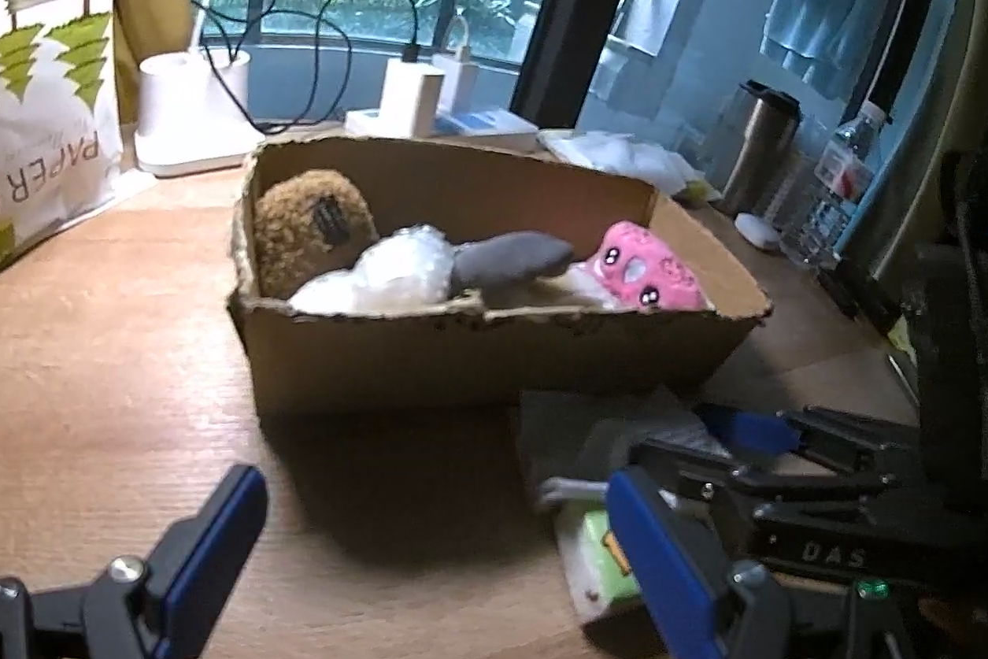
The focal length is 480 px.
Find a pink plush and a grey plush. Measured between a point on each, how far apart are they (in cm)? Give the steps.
Pink plush: pixel (645, 269), depth ≈ 25.5 cm
Grey plush: pixel (511, 261), depth ≈ 19.8 cm
Offset across the image ≈ 8.9 cm
Depth offset = 25.5 − 19.8 = 5.7 cm
Distance = √(offset across the image² + depth offset²) = √(8.9² + 5.7²) = 10.6 cm
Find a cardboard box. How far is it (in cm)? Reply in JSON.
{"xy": [475, 352], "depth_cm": 17.3}
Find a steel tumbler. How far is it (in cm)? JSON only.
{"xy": [759, 143], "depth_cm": 42.2}
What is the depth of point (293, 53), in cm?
147.0
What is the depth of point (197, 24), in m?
0.285
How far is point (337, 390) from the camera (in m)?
0.177
